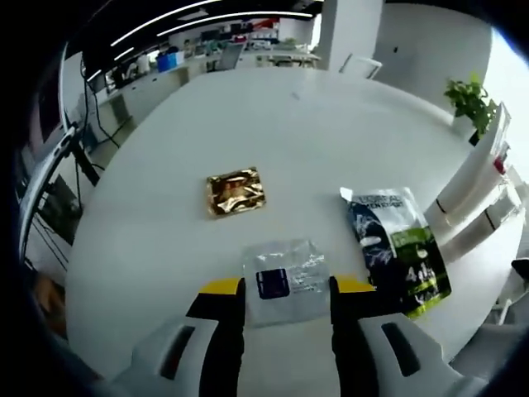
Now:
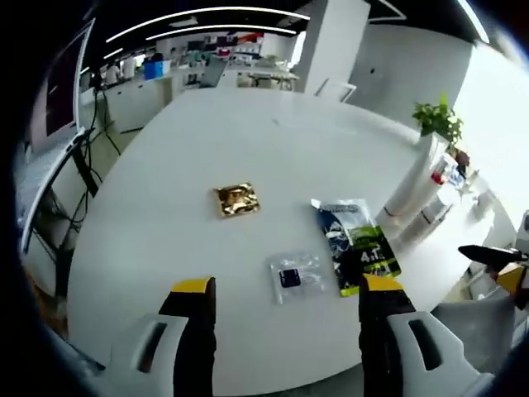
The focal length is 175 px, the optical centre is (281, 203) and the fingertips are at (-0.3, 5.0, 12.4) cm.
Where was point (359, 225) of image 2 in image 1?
[405, 226]
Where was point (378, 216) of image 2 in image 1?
[427, 212]
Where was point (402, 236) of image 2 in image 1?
[454, 241]
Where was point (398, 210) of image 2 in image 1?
[455, 205]
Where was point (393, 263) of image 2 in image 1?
[442, 280]
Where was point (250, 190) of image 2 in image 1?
[254, 178]
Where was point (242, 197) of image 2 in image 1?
[243, 188]
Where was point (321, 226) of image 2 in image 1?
[352, 226]
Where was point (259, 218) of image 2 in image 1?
[266, 215]
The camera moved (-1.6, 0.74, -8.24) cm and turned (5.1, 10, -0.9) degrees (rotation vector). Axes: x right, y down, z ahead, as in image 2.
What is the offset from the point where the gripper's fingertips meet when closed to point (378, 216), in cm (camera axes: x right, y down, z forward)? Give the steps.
Match in image 1: (427, 212)
Lens distortion: significant, but it mostly cancels in the depth
Corrected for the turn = (427, 212) rotated by (-5.1, -10, 0.9) degrees = (382, 228)
Disparity in y = 228 - 216 = 12 px
Pixels from centre = 228 - 203 = 25 px
Depth = (focal length * move down - pixels from centre * move ahead) / disparity = (175 * 0.74 - 25 * (-8.24)) / 12 = (129.5 - (-206)) / 12 = 335.5 / 12 = 28.0 cm
Right of the camera: about 17.4 cm
Down from the camera: about 2.3 cm
From the fingertips = (right, down, depth) - fingertips = (17.4, 2.3, 28.0) - (-0.3, 5.0, 12.4) = (17.7, -2.7, 15.6) cm
If I closed now, would that point be between the fingertips? no
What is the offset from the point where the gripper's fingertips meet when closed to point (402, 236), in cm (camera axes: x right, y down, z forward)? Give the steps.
Match in image 1: (454, 241)
Lens distortion: too large to triangulate
Estimated depth: about 23.8 cm
Right of the camera: about 20.1 cm
Down from the camera: about 5.5 cm
From the fingertips = (right, down, depth) - fingertips = (20.1, 5.5, 23.8) - (-0.3, 5.0, 12.4) = (20.4, 0.5, 11.4) cm
If I closed now, would that point be between the fingertips? no
